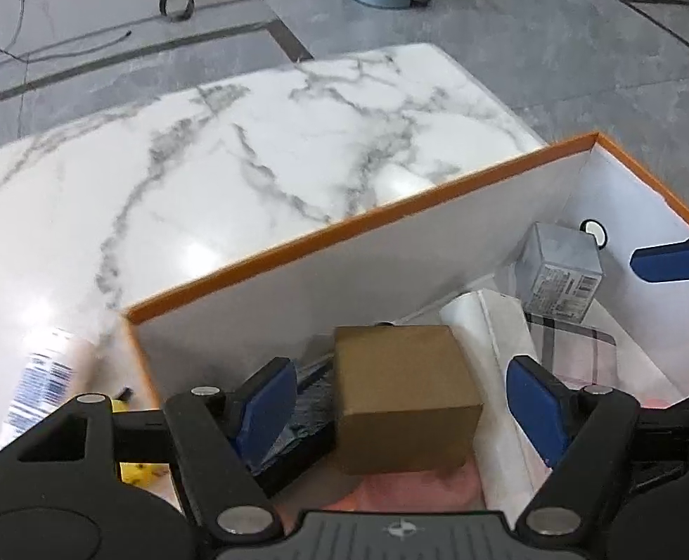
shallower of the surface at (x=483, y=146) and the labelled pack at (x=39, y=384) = labelled pack at (x=39, y=384)
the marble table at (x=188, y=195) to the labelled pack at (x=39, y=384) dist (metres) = 0.19
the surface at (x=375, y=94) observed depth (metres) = 0.50
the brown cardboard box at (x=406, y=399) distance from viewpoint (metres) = 0.21
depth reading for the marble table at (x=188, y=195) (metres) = 0.40
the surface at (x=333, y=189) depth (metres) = 0.41
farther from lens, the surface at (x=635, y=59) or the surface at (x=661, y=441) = surface at (x=635, y=59)
